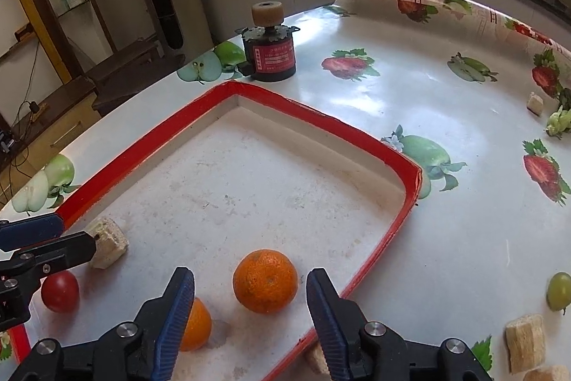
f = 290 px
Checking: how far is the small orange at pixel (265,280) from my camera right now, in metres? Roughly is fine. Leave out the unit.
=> 0.15
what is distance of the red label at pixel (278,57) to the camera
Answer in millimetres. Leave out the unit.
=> 290
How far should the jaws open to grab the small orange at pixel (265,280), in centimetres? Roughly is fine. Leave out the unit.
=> 4
